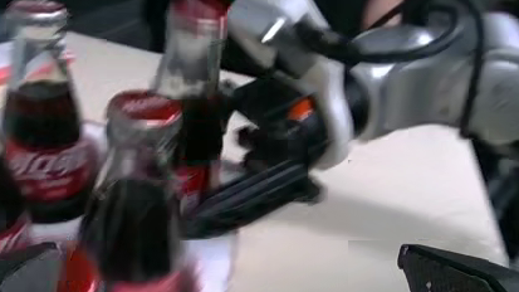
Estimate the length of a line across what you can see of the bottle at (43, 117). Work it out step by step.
Physical span ≈ 12.6 cm
Edge pixels: (18, 0), (66, 220)
Apparent span = √((66 - 18)² + (220 - 0)²) = 225 px
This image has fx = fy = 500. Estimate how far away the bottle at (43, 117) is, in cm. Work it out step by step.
Distance from the camera = focal length · physical span / apparent span = 500 · 12.6 / 225 = 28.0 cm
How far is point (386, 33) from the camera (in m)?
0.310
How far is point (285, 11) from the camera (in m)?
0.267
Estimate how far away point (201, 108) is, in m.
0.261
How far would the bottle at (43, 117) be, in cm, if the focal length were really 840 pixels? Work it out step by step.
Distance from the camera = focal length · physical span / apparent span = 840 · 12.6 / 225 = 47.0 cm
